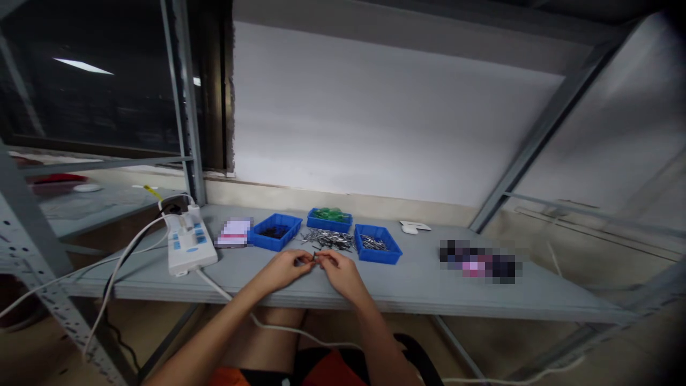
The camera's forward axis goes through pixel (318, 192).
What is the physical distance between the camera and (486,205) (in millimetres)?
674

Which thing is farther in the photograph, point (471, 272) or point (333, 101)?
point (333, 101)

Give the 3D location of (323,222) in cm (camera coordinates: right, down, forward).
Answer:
(1.7, 12.8, 54.0)

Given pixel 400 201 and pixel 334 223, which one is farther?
pixel 400 201

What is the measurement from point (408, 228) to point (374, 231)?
0.549ft

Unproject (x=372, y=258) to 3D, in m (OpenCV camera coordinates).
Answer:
(0.131, 0.210, 0.404)

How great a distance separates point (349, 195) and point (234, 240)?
0.433 metres

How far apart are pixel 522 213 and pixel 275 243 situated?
0.991 m

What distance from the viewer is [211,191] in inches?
25.46

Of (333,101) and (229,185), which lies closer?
(333,101)

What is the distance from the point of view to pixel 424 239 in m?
0.583

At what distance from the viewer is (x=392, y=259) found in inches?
15.85

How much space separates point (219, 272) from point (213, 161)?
1.642 feet

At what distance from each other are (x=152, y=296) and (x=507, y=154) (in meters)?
1.140

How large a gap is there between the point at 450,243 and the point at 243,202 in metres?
0.696

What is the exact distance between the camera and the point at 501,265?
405 mm

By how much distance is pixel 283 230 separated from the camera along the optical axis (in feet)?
1.662

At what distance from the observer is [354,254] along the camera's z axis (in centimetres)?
44.8

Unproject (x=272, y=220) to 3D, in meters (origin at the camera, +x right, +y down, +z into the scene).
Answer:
(-0.140, 0.115, 0.519)

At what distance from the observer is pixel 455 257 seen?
44.6 centimetres

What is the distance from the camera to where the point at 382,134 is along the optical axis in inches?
23.41
